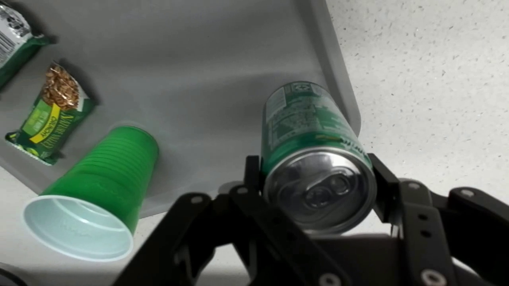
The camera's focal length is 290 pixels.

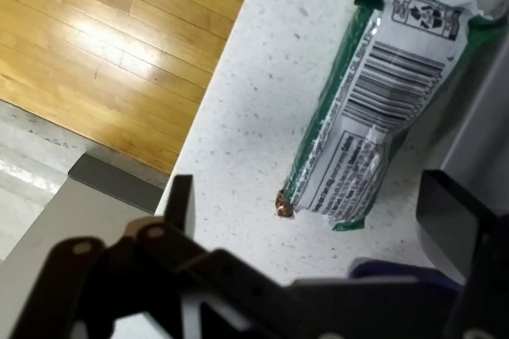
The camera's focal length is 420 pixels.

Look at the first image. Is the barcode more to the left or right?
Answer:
left
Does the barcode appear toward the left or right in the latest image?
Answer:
right
